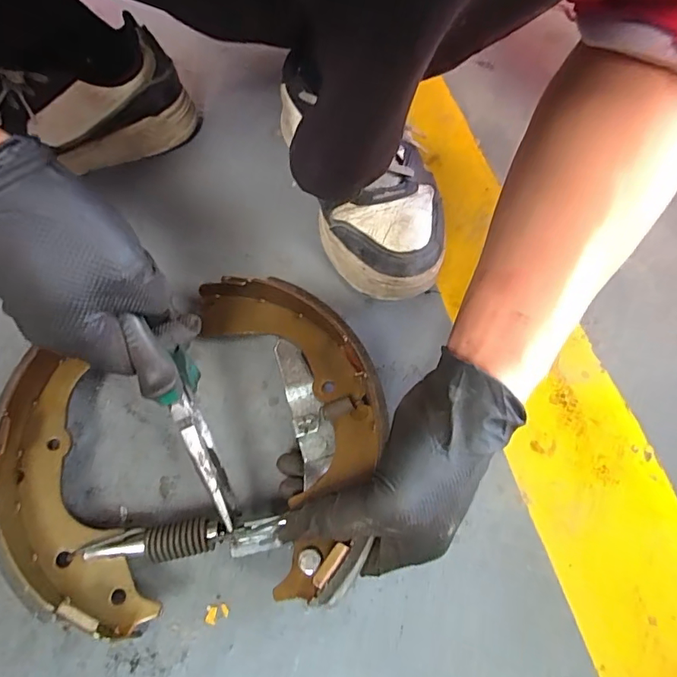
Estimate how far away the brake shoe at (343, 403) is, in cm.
31.7
